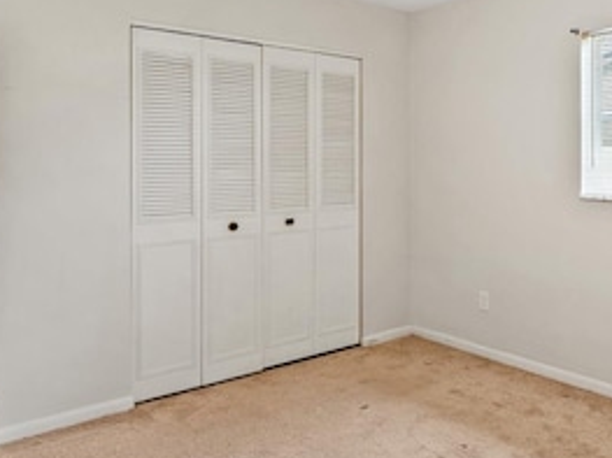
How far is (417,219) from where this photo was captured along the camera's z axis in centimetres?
456

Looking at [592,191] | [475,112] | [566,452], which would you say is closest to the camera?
[566,452]

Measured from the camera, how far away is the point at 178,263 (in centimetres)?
376

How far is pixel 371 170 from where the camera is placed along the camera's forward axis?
4.43m

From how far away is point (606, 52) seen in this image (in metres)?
3.10

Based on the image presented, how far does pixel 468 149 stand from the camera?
159 inches

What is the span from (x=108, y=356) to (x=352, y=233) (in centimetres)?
164

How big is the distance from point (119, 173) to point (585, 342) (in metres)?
2.67

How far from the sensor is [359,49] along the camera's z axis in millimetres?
4251

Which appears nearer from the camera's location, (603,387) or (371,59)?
(603,387)

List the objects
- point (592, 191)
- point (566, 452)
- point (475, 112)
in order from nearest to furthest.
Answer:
1. point (566, 452)
2. point (592, 191)
3. point (475, 112)

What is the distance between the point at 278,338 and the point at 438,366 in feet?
3.34

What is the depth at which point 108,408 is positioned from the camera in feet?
11.8

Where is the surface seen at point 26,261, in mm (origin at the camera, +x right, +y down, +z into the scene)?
(-1238, 128, 3343)

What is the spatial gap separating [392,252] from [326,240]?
1.88 ft

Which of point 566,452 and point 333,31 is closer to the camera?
point 566,452

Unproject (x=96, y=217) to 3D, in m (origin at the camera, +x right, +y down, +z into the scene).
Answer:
(-0.99, -0.08, 3.48)

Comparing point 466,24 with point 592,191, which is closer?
point 592,191

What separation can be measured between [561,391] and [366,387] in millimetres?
1102

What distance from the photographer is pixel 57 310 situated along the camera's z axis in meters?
3.43

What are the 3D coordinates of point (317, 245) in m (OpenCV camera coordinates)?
(0.12, 0.09, 4.24)

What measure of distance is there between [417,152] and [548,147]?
3.88ft

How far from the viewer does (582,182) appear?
3275 mm
